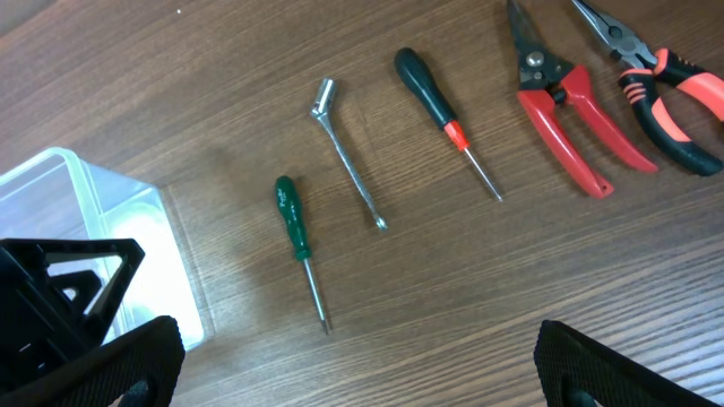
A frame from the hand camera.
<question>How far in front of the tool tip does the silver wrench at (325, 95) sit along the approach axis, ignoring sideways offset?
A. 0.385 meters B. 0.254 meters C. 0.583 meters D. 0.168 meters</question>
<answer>B.</answer>
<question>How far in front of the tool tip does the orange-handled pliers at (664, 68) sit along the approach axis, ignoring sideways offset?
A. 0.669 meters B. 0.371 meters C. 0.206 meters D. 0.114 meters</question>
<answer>C.</answer>
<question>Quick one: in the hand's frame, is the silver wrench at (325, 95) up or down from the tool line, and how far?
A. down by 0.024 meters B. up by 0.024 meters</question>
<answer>B.</answer>
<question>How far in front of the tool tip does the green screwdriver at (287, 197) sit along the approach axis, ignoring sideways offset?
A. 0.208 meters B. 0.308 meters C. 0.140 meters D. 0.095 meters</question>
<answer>A.</answer>
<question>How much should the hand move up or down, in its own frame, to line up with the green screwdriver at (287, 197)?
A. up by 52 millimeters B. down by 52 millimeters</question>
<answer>B.</answer>
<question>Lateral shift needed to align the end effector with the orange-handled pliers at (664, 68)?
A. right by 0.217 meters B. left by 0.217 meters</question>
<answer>A.</answer>
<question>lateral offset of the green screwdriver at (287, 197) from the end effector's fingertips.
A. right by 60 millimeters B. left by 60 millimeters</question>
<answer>B.</answer>
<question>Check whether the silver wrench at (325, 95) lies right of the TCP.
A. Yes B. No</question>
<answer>B.</answer>
